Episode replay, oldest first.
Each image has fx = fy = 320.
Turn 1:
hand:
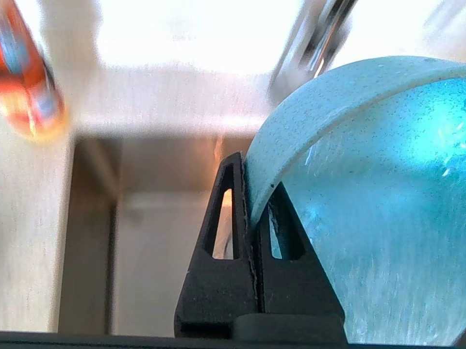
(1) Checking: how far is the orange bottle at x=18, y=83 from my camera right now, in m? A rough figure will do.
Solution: 0.25 meters.
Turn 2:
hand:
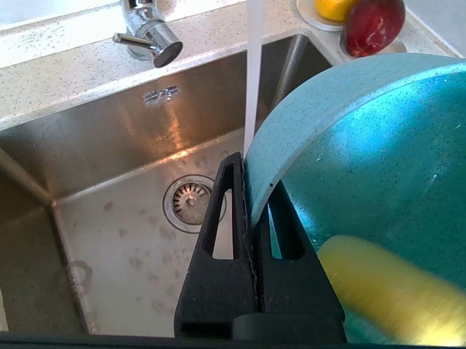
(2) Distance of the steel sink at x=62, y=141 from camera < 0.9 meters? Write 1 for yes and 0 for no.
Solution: 1
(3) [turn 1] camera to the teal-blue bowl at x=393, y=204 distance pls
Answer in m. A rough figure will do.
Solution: 0.16 meters.
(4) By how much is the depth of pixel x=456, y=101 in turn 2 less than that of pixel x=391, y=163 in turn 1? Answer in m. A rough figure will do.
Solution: 0.02 meters.
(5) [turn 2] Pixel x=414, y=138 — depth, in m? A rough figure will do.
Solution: 0.15 meters.
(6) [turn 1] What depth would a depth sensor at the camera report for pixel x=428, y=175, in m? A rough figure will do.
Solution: 0.15 meters.
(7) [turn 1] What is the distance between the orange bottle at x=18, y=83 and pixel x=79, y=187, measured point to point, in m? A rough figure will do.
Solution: 0.13 meters.
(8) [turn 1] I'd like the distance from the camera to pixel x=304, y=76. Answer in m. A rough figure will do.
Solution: 0.40 meters.
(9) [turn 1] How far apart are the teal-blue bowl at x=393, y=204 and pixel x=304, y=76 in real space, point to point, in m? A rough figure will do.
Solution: 0.28 meters.
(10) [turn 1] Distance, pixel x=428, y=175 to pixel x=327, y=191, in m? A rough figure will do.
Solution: 0.05 meters.
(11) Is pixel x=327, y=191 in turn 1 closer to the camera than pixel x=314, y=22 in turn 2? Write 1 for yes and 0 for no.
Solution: 1
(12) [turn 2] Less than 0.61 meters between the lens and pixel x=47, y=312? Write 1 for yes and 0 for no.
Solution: 1
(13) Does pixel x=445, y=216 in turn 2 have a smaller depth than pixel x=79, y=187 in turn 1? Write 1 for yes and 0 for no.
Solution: 1
